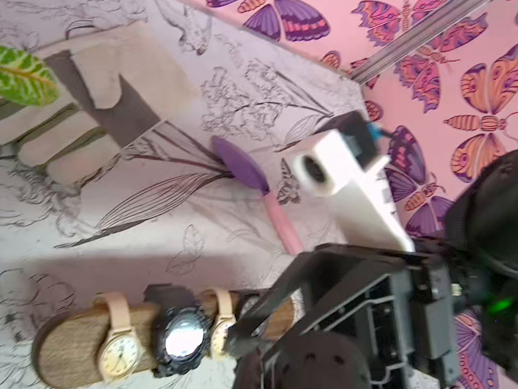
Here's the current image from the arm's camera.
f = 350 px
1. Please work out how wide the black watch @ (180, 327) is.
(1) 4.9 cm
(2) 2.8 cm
(1) 4.9 cm
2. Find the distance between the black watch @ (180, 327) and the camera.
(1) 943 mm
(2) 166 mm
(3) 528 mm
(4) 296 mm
(4) 296 mm
